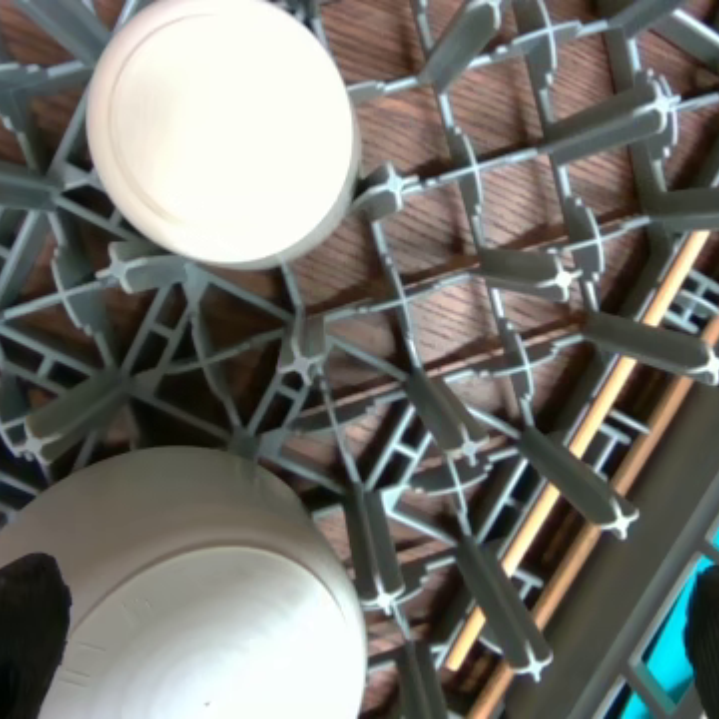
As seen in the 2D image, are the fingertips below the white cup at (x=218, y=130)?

yes

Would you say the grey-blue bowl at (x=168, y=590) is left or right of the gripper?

left

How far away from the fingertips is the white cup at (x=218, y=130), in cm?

about 9.8 cm

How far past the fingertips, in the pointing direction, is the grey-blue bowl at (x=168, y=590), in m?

about 0.046 m

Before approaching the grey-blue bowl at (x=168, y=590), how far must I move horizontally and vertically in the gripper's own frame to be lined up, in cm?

left: 5.0 cm; down: 4.7 cm

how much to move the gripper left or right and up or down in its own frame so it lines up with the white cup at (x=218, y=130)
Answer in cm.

left: 3.3 cm; up: 5.6 cm

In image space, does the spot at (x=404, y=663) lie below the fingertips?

yes

